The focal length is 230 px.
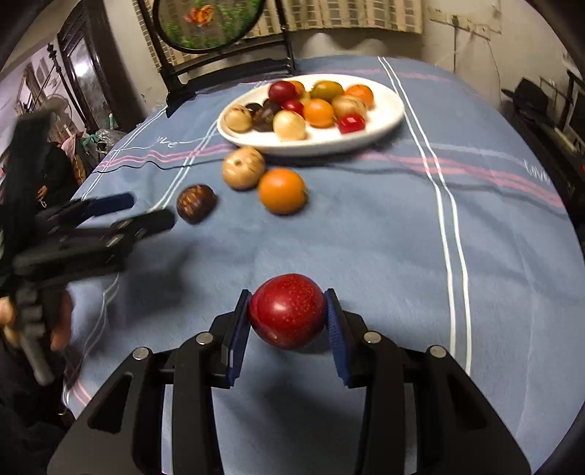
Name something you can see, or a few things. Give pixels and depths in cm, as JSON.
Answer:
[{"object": "red plum", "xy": [287, 311], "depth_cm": 9.3}, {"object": "mangosteen", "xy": [196, 203], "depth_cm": 20.1}]

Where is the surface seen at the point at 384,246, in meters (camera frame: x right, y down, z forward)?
(0.070, 0.006, 0.155)

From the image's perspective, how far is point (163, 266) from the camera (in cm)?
18.6

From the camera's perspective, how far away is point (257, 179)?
8.54 inches

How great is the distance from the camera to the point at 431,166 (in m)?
0.187

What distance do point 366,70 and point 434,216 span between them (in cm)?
41.9

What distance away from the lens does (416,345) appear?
11.0cm

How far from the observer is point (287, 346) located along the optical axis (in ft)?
0.313

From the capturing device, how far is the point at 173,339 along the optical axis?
14.2 centimetres

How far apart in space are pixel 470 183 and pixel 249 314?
0.226 m

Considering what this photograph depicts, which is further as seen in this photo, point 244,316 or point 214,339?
point 244,316

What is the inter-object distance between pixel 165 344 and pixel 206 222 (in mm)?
120

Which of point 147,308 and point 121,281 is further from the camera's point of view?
point 121,281

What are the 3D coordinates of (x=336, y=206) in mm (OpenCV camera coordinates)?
(39, -28, 187)

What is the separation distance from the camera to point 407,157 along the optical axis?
202 mm

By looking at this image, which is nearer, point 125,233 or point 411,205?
point 125,233

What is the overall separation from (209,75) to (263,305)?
24.38 inches

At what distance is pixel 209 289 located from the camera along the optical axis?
6.43 inches
